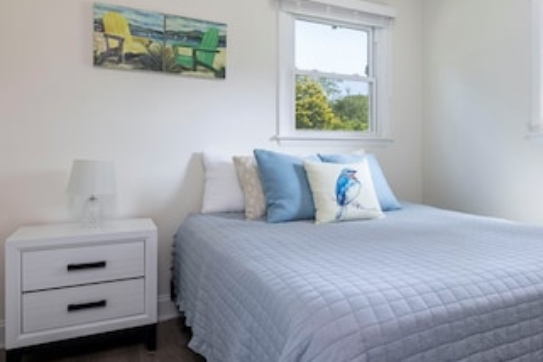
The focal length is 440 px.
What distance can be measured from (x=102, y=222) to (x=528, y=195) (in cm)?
249

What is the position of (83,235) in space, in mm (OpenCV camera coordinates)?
(-836, 250, 2369)

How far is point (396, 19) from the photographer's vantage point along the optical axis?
343cm

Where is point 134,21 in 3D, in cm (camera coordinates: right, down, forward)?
(-77, -96, 284)

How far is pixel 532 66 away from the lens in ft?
7.97

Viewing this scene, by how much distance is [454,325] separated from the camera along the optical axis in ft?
3.68

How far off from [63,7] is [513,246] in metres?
2.67

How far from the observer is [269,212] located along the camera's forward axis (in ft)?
8.15

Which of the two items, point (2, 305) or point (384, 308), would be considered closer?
point (384, 308)

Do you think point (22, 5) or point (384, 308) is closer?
point (384, 308)

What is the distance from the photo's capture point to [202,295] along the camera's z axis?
2.05m

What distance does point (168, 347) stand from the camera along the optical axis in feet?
8.33

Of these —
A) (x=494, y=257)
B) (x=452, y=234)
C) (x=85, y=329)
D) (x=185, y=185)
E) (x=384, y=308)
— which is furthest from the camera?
(x=185, y=185)

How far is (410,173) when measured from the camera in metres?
3.57

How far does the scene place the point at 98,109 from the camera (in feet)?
9.31

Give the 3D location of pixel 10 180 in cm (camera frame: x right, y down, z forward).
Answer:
(-132, -2, 274)

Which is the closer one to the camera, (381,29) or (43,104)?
(43,104)

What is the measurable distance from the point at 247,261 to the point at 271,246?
7.2 inches

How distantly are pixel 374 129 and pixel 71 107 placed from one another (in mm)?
2038

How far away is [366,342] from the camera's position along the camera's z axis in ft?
3.42

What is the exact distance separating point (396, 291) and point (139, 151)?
6.89 ft

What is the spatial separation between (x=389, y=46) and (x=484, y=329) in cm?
274

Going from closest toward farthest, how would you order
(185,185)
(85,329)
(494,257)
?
1. (494,257)
2. (85,329)
3. (185,185)
